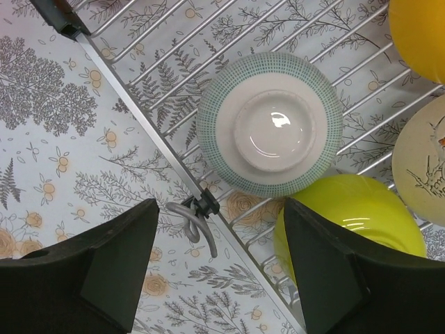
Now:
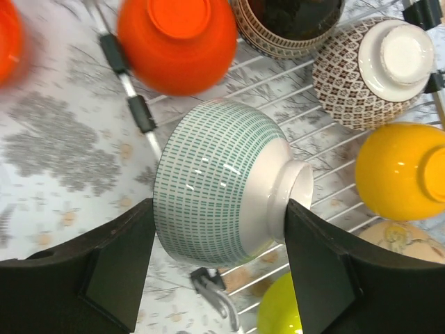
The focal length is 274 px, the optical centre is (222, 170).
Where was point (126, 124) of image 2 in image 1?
[87, 47]
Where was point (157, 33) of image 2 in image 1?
out of view
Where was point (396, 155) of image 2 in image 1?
out of view
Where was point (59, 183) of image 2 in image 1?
[44, 129]
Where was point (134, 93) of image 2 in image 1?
out of view
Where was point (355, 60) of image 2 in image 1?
out of view
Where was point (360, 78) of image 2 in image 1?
out of view
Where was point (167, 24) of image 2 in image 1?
out of view
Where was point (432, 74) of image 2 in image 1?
out of view
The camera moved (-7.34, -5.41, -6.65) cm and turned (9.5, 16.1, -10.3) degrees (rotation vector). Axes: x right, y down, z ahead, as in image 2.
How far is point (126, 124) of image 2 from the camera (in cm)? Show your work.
Match in image 1: (87, 47)
Lens distortion: small
Corrected for the turn = (87, 47) rotated by (-9.5, -16.1, 10.3) degrees = (14, 50)
Shift in x = 14 - 126 = -112 px
Pixels from centre = 14 - 222 = -208 px
Depth = (focal length × move right - pixels from centre × move ahead) / shift = (274 × (-7.34) - (-208) × (-6.65)) / (-112) = (-2011.16 - 1383.2) / (-112) = -3394.36 / (-112) = 30.3 cm
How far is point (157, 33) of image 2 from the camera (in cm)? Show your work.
Match in image 1: out of view, so can't triangulate
Depth by eye ≈ 20.8 cm
